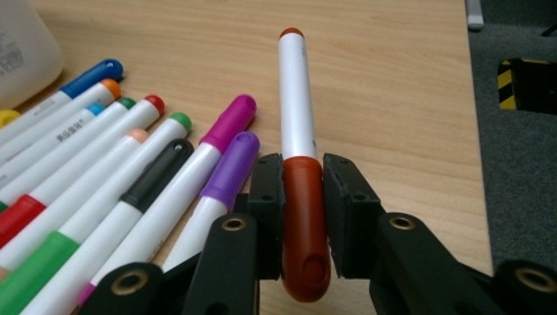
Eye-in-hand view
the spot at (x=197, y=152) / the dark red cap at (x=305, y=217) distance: 9 centimetres.
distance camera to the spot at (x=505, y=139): 103 centimetres.
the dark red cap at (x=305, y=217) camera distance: 9 centimetres.
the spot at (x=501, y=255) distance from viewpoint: 79 centimetres.
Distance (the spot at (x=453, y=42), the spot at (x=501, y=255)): 82 centimetres.
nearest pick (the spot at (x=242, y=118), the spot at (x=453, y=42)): The spot at (x=242, y=118).
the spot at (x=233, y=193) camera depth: 14 centimetres.
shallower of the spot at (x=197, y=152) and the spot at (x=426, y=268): The spot at (x=426, y=268).
